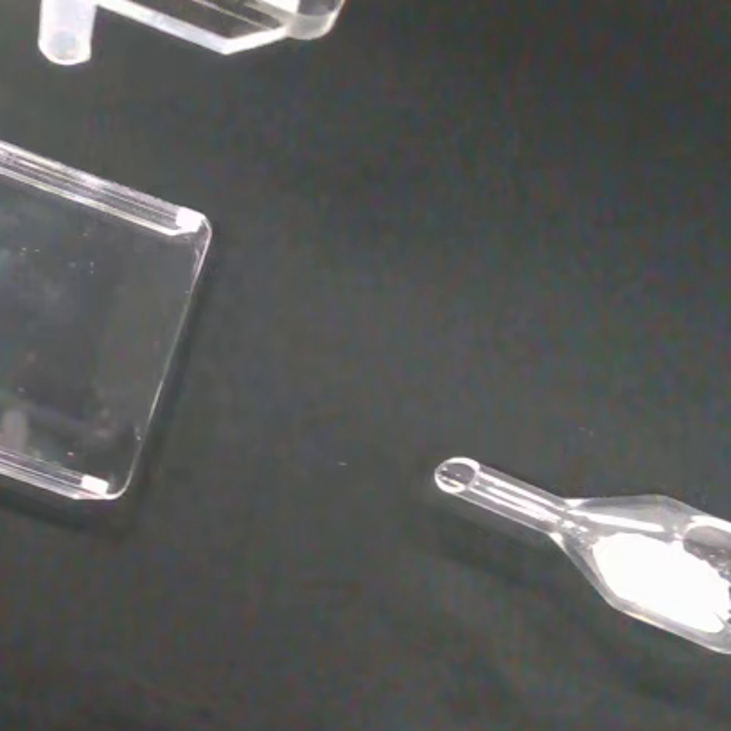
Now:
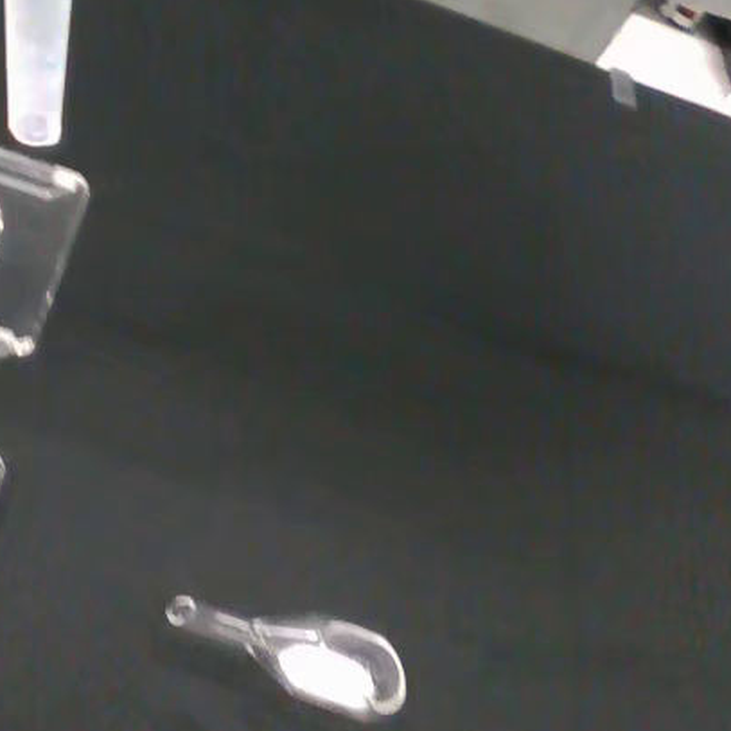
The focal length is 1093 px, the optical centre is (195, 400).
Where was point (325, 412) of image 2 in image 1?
[682, 178]
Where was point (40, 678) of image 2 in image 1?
[254, 551]
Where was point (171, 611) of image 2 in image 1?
[442, 468]
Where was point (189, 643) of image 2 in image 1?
[462, 515]
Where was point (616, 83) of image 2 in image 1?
out of view
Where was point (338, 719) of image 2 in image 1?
[675, 642]
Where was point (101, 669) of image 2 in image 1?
[339, 544]
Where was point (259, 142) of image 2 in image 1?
out of view
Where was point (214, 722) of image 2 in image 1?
[497, 634]
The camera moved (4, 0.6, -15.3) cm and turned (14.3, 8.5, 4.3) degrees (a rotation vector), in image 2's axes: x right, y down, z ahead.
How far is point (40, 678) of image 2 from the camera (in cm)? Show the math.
In image 1: (254, 551)
Lens distortion: small
Without the rotation = (254, 551) rotated by (-14.3, -8.5, -4.3) degrees = (112, 847)
Shift in y = 847 − 678 = 169 px
Pixels from centre = 847 − 400 = 447 px
Depth = (focal length × move down − pixels from centre × move ahead) / shift = (1093 × 0.6 − 447 × (-15.3)) / 169 = (655.8 − (-6839.1)) / 169 = 7494.9 / 169 = 44.3 cm
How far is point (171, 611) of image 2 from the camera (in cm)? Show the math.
In image 1: (442, 468)
Lens distortion: small
Without the rotation = (442, 468) rotated by (-14.3, -8.5, -4.3) degrees = (298, 734)
Shift in x = 298 − 171 = 127 px
Pixels from centre = 298 − 195 = 103 px
Depth = (focal length × move right − pixels from centre × move ahead) / shift = (1093 × 4 − 103 × (-15.3)) / 127 = (4372 − (-1575.9)) / 127 = 5947.9 / 127 = 46.8 cm
